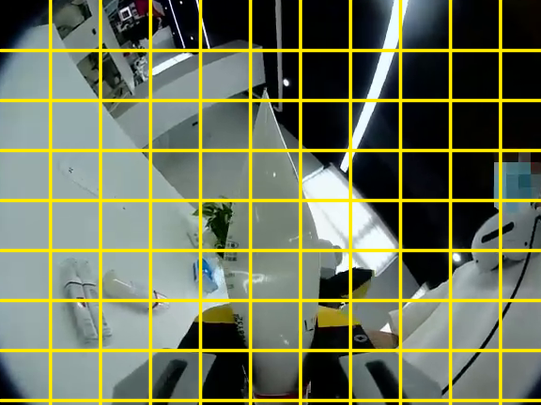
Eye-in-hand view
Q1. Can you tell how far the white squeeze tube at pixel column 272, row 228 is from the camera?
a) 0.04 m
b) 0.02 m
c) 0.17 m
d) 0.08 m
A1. d) 0.08 m

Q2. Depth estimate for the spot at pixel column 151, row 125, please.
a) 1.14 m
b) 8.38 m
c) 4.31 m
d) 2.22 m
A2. d) 2.22 m

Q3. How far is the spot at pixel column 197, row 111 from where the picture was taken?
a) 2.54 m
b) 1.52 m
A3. a) 2.54 m

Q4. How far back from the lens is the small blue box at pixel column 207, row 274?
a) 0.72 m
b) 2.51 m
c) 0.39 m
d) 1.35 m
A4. a) 0.72 m

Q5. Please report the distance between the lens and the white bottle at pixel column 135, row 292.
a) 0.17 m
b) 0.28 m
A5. b) 0.28 m

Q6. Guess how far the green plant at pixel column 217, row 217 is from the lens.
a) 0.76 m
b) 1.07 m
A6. b) 1.07 m

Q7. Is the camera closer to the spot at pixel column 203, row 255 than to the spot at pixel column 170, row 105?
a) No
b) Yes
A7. b) Yes

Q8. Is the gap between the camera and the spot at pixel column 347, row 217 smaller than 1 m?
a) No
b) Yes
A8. a) No

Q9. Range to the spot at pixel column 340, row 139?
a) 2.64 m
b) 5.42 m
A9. a) 2.64 m

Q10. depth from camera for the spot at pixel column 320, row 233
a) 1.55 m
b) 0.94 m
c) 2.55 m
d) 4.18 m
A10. c) 2.55 m

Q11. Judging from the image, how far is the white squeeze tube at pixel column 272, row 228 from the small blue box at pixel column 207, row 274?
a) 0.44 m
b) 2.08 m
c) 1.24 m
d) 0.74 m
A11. d) 0.74 m

